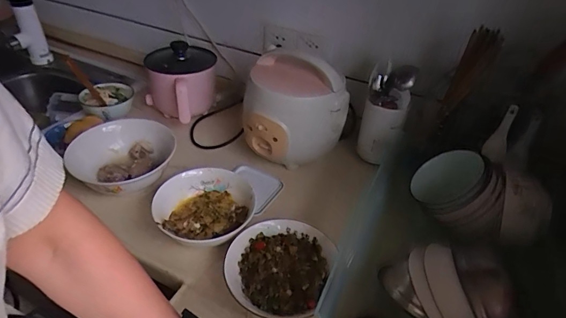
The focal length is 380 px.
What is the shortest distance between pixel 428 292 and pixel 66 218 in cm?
43.5

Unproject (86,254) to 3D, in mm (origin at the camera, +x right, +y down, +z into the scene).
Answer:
(-172, 83, 331)

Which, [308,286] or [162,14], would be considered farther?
[162,14]

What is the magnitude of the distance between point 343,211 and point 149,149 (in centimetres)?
42.5

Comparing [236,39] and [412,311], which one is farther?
[236,39]

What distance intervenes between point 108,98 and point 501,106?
0.836 meters

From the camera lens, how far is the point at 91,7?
141.0 centimetres

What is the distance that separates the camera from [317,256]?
22.68 inches

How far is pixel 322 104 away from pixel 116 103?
1.661 feet

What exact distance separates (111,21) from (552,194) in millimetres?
1411

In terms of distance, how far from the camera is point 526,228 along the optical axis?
56.4 cm

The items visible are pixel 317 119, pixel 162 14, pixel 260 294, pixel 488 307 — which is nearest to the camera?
pixel 488 307

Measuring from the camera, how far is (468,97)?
0.649 m

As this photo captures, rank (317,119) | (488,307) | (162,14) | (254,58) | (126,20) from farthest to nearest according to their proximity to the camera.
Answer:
(126,20) → (162,14) → (254,58) → (317,119) → (488,307)

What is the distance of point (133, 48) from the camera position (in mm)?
1327

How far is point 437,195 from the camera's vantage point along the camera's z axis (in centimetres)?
61.3

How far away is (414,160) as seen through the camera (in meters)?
0.798

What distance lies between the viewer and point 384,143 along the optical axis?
0.846 meters

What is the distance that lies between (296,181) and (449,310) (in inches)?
16.20

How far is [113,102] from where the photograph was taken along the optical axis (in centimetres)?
90.7

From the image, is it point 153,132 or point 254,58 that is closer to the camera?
point 153,132

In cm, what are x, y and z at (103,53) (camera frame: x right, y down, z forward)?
(-64.9, -38.3, 136.8)

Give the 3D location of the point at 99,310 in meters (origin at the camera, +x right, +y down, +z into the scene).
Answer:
(-0.162, 0.134, 0.334)
